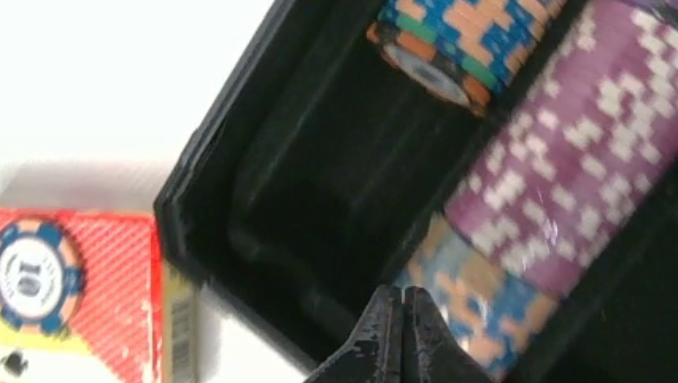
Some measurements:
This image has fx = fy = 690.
**Question:** So how far away from us is pixel (348,56) in this picture?
**Answer:** approximately 19.0 cm

**Question:** Depth of pixel (234,180) from the viewer?
**Answer:** approximately 20.1 cm

**Question:** how much farther is pixel (243,259) compared to pixel (440,288)
**Answer:** approximately 2.7 cm

**Question:** Quick one: pixel (165,224) nearer the lens than pixel (188,336)?
**Answer:** yep

**Question:** What is the distance between the camera and pixel (227,48)?
**Answer:** approximately 24.0 cm

